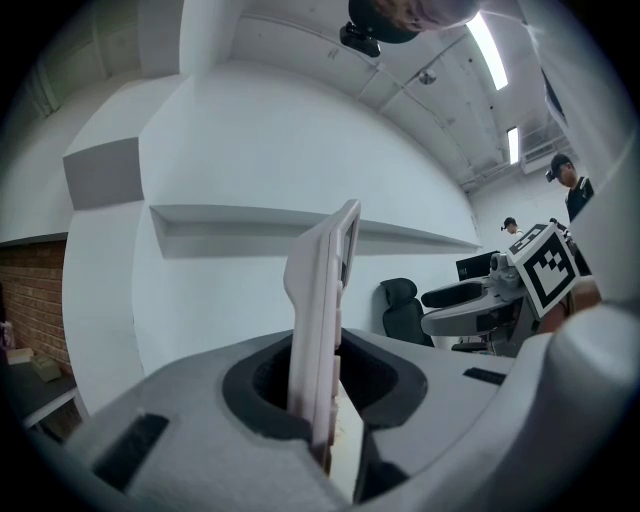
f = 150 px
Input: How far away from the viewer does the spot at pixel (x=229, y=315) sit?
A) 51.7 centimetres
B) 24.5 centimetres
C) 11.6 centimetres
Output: A
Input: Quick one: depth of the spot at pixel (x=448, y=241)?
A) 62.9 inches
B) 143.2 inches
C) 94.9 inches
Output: A
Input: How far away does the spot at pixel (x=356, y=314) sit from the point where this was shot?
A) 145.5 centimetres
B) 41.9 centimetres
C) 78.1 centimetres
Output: C
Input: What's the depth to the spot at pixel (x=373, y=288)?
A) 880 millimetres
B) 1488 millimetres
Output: A
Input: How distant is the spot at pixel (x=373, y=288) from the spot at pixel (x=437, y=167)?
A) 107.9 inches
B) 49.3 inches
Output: A
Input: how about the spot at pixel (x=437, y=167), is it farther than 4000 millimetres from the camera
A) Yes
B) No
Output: B
